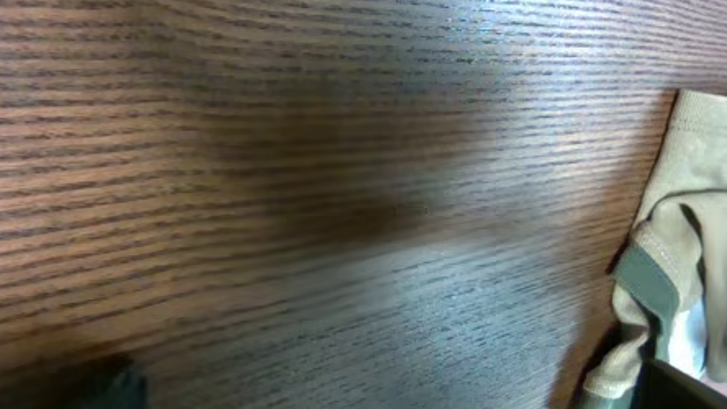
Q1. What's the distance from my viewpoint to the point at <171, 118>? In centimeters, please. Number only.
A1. 9

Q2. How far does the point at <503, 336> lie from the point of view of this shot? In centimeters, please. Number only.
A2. 16

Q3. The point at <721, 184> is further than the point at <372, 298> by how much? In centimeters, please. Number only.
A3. 6

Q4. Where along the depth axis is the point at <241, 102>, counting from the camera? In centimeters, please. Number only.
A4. 9

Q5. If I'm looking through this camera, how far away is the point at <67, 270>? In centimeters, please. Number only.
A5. 9

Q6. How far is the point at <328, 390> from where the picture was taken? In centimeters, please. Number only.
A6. 13

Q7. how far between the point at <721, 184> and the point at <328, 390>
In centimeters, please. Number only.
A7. 16

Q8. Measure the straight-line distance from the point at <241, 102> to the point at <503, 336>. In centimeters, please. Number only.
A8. 11

